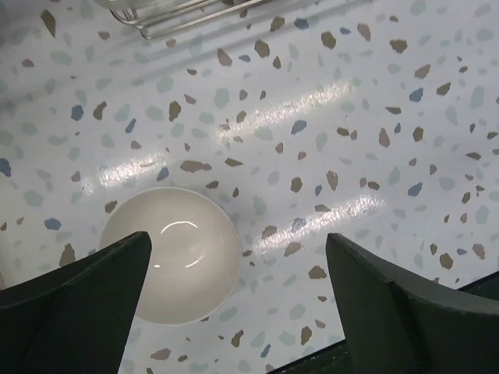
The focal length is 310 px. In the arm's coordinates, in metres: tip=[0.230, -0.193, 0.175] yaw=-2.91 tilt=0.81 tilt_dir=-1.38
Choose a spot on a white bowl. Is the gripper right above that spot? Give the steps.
White bowl: at (196, 256)
Spot straight below the gripper: (235, 207)
Offset right in the picture ≈ -0.040 m
Offset up in the picture ≈ -0.050 m
Picture right, in the arm's axes = (cos(yaw), sin(yaw)) = (cos(-2.91), sin(-2.91)) = (-0.973, -0.230)
Picture up, in the arm's axes = (-sin(yaw), cos(yaw)) = (0.230, -0.973)
Move = offset right * picture right + offset up * picture up = -0.040 * (-0.973, -0.230) + (-0.050) * (0.230, -0.973) = (0.027, 0.058) m
Target = tip + move = (0.230, -0.193) + (0.027, 0.058) = (0.257, -0.135) m
Length of the move = sqrt(0.027^2 + 0.058^2) = 0.064 m
Lined up (within 0.02 m)? 0.064 >= 0.02, so no
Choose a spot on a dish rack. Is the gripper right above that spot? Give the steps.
Dish rack: at (158, 19)
Spot straight below the gripper: (235, 207)
Offset right in the picture ≈ -0.078 m
Offset up in the picture ≈ 0.190 m
Picture right, in the arm's axes = (cos(yaw), sin(yaw)) = (cos(-2.91), sin(-2.91)) = (-0.973, -0.230)
Picture up, in the arm's axes = (-sin(yaw), cos(yaw)) = (0.230, -0.973)
Move = offset right * picture right + offset up * picture up = -0.078 * (-0.973, -0.230) + 0.190 * (0.230, -0.973) = (0.120, -0.167) m
Target = tip + move = (0.230, -0.193) + (0.120, -0.167) = (0.350, -0.360) m
Length of the move = sqrt(0.120^2 + (-0.167)^2) = 0.206 m
Lined up (within 0.02 m)? 0.206 >= 0.02, so no
